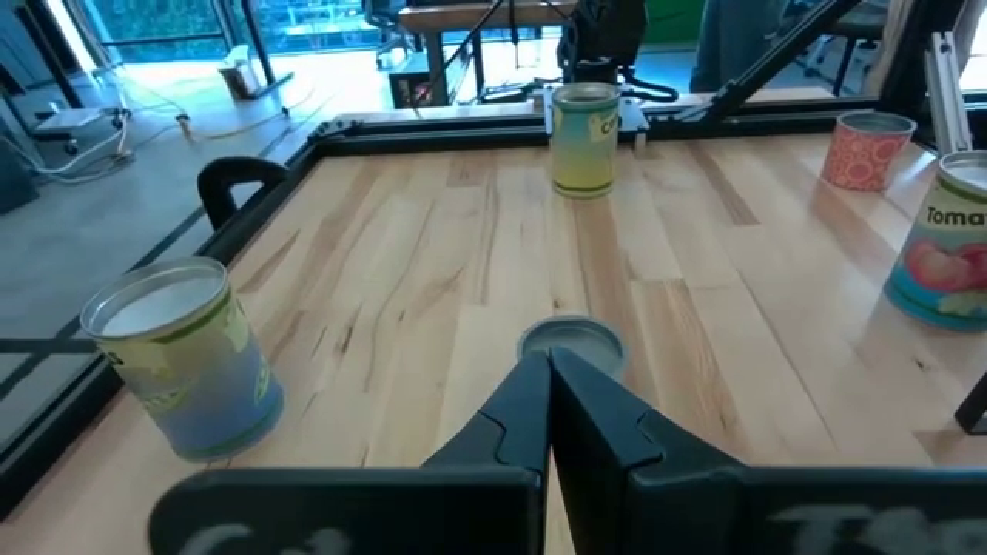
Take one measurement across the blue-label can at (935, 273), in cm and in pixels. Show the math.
Real span ≈ 9.6 cm
Opposite edges: (935, 179), (935, 324)
Apparent span = 324 - 179 = 145 px
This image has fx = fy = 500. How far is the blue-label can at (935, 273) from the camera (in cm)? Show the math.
Distance from the camera = focal length × real span / apparent span = 500 × 9.6 / 145 = 33.1 cm
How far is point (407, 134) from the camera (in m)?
0.66
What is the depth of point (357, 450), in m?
0.29
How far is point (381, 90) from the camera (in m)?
3.79
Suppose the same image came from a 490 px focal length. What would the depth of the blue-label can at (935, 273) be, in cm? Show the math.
Distance from the camera = focal length × real span / apparent span = 490 × 9.6 / 145 = 32.4 cm
